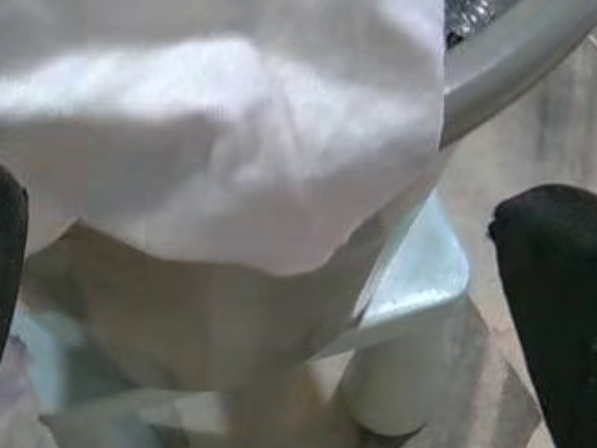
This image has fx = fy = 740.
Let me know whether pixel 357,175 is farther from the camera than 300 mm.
No
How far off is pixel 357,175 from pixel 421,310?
34.1 cm
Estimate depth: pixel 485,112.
17.3 cm
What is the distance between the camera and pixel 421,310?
46.3 cm
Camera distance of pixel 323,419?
69.4 cm
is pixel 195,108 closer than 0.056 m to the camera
No
